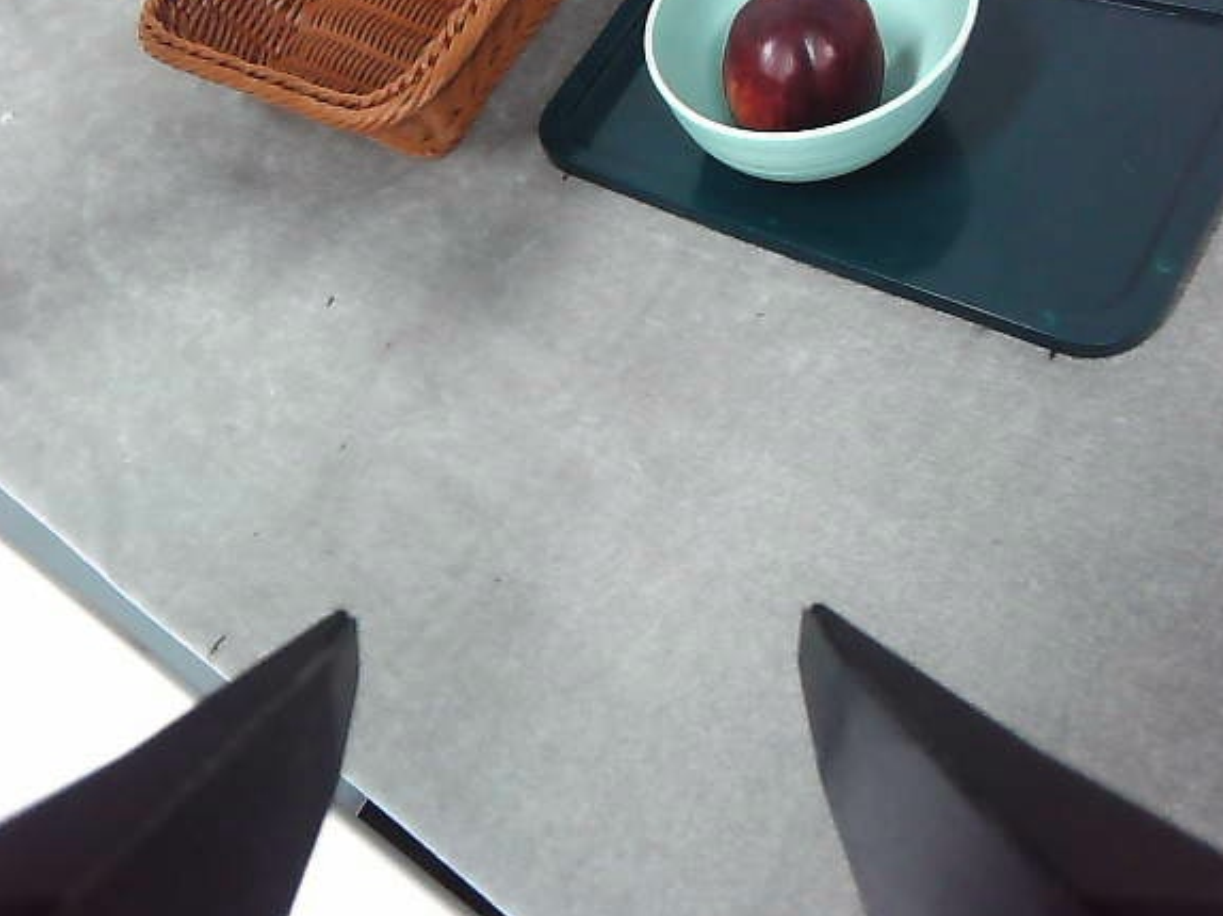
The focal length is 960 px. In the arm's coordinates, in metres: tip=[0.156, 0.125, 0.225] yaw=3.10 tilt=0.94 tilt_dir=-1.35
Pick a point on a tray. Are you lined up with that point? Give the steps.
Tray: at (1070, 177)
Spot straight below the gripper: (801, 829)
Offset right in the picture: about 0.123 m
Offset up in the picture: about 0.217 m
Picture right, in the arm's axes = (cos(yaw), sin(yaw)) = (cos(3.10), sin(3.10)) = (-0.999, 0.042)
Picture up, in the arm's axes = (-sin(yaw), cos(yaw)) = (-0.042, -0.999)
Move = offset right * picture right + offset up * picture up = 0.123 * (-0.999, 0.042) + 0.217 * (-0.042, -0.999) = (-0.132, -0.212) m
New position = tip + move = (0.156, 0.125) + (-0.132, -0.212) = (0.024, -0.087) m
Length of the move = sqrt((-0.132)^2 + (-0.212)^2) = 0.250 m
Lined up (within 0.02 m)? 0.250 >= 0.02, so no
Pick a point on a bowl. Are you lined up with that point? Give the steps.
Bowl: at (904, 113)
Spot straight below the gripper: (801, 829)
Offset right in the picture: about 0.067 m
Offset up in the picture: about 0.220 m
Picture right, in the arm's axes = (cos(yaw), sin(yaw)) = (cos(3.10), sin(3.10)) = (-0.999, 0.042)
Picture up, in the arm's axes = (-sin(yaw), cos(yaw)) = (-0.042, -0.999)
Move = offset right * picture right + offset up * picture up = 0.067 * (-0.999, 0.042) + 0.220 * (-0.042, -0.999) = (-0.076, -0.217) m
New position = tip + move = (0.156, 0.125) + (-0.076, -0.217) = (0.080, -0.092) m
Length of the move = sqrt((-0.076)^2 + (-0.217)^2) = 0.230 m
Lined up (within 0.02 m)? 0.230 >= 0.02, so no
